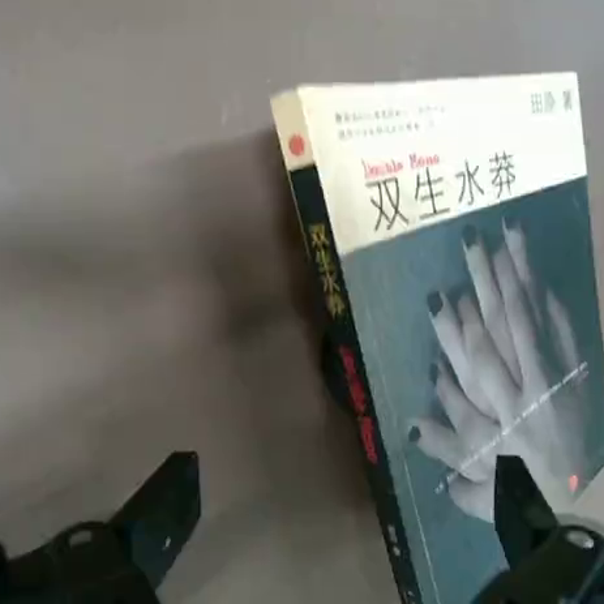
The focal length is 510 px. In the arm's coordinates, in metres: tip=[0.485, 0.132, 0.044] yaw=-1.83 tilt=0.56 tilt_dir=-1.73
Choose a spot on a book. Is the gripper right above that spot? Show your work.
Book: at (442, 198)
Where the gripper would land: (294, 422)
Error right in the picture ≈ 0.048 m
Error up in the picture ≈ 0.085 m
Picture right, in the arm's axes = (cos(yaw), sin(yaw)) = (cos(-1.83), sin(-1.83)) = (-0.256, -0.967)
Picture up, in the arm's axes = (-sin(yaw), cos(yaw)) = (0.967, -0.256)
Move = error right × picture right + error up × picture up = 0.048 × (-0.256, -0.967) + 0.085 × (0.967, -0.256) = (0.070, -0.068) m
Goal = tip + move = (0.485, 0.132) + (0.070, -0.068) = (0.555, 0.064) m
Distance to move = √(0.070² + (-0.068)²) = 0.098 m
Lined up (within 0.02 m)? 0.098 ≥ 0.02, so no
